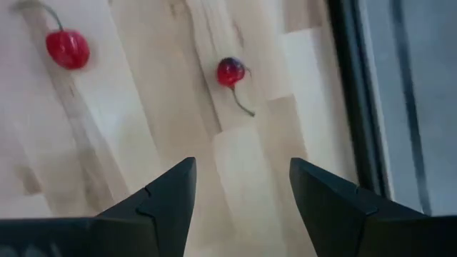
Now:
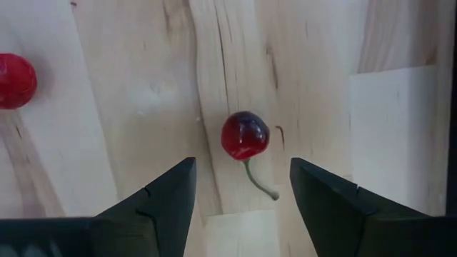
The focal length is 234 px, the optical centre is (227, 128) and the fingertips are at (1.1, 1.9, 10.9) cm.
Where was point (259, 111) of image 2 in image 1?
[236, 58]
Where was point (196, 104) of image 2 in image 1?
[196, 60]
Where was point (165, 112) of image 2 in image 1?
[176, 67]
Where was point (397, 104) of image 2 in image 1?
[309, 49]
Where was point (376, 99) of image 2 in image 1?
[297, 47]
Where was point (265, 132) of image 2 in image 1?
[242, 67]
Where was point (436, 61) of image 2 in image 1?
[322, 23]
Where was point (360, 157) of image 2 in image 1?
[295, 80]
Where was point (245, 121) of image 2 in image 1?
[229, 62]
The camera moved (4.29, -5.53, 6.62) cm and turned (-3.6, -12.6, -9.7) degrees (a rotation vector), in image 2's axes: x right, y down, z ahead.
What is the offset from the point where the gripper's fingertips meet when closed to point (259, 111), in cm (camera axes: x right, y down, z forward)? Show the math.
Same point in image 1: (236, 58)
Lens distortion: small
With the camera's turn undone = (236, 58) rotated by (3.6, 12.6, 9.7) degrees = (303, 46)
Parallax in y = 46 - 111 = -65 px
Pixels from centre = 46 - 128 = -82 px
Depth = (focal length * move down - pixels from centre * move ahead) / parallax = (234 * (-5.53) - (-82) * 6.62) / (-65) = (-1294.02 - (-542.84)) / (-65) = -751.18 / (-65) = 11.6 cm
Right of the camera = (x - centre x) * depth / focal length = (259 - 227) * 11.6 / 234 = 1.6 cm
Down from the camera = (y - centre y) * depth / focal length = (111 - 128) * 11.6 / 234 = -0.8 cm
From the fingertips = (right, down, depth) - fingertips = (1.6, -0.8, 11.6) - (1.1, 1.9, 10.9) = (0.5, -2.7, 0.7) cm
If I closed now, would that point be between the fingertips? no
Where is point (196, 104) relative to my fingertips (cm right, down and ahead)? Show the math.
Same point in image 1: (196, 60)
Lens distortion: small
With the camera's turn undone = (196, 60) rotated by (3.6, 12.6, 9.7) degrees = (261, 44)
Parallax in x = 261 - 196 = 65 px
Pixels from centre = 261 - 227 = 34 px
Depth = (focal length * move right - pixels from centre * move ahead) / parallax = (234 * 4.29 - 34 * 6.62) / 65 = (1003.86 - 225.08) / 65 = 778.78 / 65 = 12.0 cm
Right of the camera = (x - centre x) * depth / focal length = (196 - 227) * 12.0 / 234 = -1.6 cm
Down from the camera = (y - centre y) * depth / focal length = (104 - 128) * 12.0 / 234 = -1.2 cm
From the fingertips = (right, down, depth) - fingertips = (-1.6, -1.2, 12.0) - (1.1, 1.9, 10.9) = (-2.7, -3.1, 1.1) cm
If I closed now, would that point be between the fingertips? no
